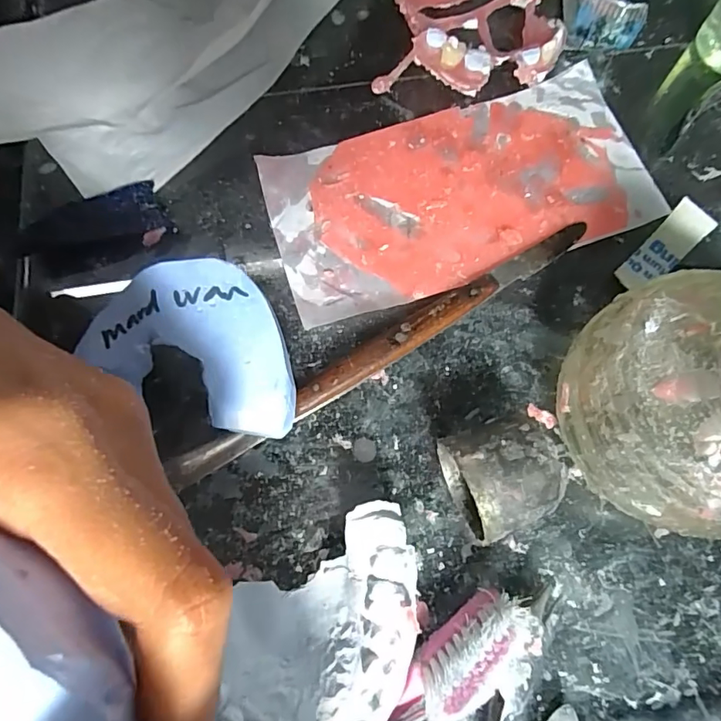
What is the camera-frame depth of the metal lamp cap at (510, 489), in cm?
15.2
